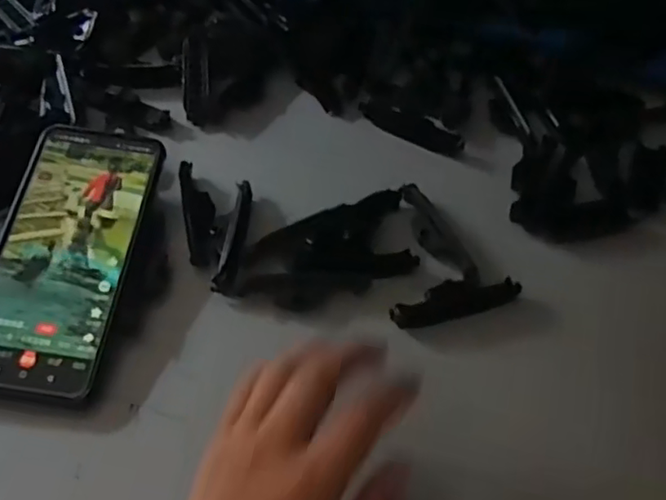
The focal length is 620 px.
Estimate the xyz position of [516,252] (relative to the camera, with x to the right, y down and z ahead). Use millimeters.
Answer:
(118, 1, 402)

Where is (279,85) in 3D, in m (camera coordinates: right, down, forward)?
(-0.042, -0.130, 0.478)

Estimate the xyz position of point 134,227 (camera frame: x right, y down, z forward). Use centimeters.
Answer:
(-12.3, -1.4, 38.2)

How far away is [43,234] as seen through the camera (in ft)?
1.222

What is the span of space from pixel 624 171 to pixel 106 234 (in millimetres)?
358

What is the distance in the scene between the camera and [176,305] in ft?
1.247

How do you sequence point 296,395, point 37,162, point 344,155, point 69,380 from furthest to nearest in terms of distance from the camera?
point 344,155 > point 37,162 > point 69,380 > point 296,395

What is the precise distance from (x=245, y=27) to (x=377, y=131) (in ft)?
0.461

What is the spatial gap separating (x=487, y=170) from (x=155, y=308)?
0.818 ft

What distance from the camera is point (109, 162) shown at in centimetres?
39.4

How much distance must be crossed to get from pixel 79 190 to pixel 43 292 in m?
0.067

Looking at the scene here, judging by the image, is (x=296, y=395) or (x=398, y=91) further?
(x=398, y=91)

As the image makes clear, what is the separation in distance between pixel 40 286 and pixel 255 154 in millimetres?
176

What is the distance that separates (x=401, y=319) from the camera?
1.229 feet

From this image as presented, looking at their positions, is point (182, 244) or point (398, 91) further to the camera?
point (398, 91)

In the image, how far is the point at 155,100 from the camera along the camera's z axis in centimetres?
45.8

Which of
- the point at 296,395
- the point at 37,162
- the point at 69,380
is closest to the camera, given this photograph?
the point at 296,395

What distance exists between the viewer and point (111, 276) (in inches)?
14.47

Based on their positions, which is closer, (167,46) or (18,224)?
(18,224)

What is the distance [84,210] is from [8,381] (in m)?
0.105

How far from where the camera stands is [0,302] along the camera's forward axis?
355 mm

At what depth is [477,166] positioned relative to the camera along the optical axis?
45.1 centimetres

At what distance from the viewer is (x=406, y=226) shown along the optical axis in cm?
41.2
